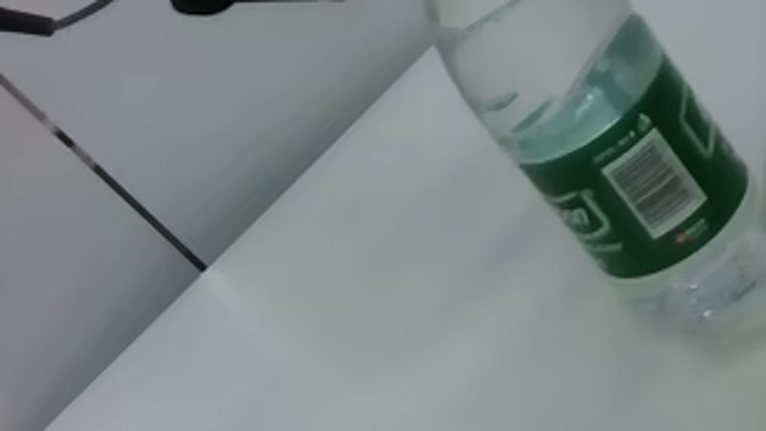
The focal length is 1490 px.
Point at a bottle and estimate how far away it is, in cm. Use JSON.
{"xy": [550, 52], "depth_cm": 42.2}
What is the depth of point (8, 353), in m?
0.829
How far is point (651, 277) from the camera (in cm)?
46.6
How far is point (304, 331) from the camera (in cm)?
71.3
